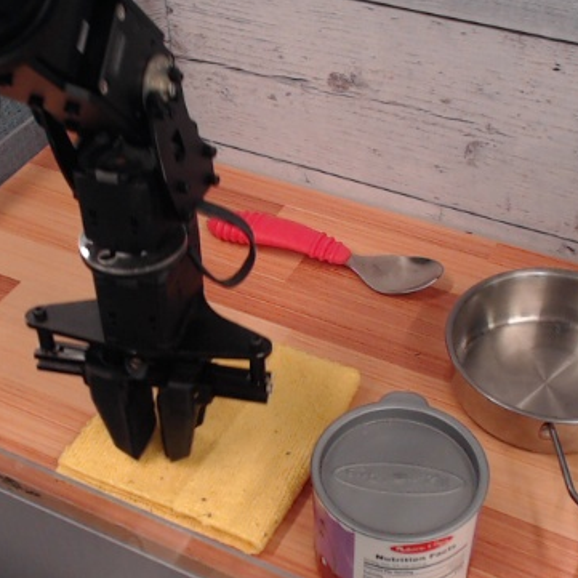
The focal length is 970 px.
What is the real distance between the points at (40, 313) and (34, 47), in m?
0.17
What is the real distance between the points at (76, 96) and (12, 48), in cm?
4.2
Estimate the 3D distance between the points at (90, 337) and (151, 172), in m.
0.09
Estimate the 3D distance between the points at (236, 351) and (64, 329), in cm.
7.1
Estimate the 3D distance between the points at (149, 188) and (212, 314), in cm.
7.8
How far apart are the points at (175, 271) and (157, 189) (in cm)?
4.3
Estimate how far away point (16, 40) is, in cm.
24.3
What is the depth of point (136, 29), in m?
0.30
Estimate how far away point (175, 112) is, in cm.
32.4
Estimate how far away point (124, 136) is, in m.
0.35
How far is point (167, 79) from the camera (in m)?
0.33
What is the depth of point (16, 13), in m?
0.24
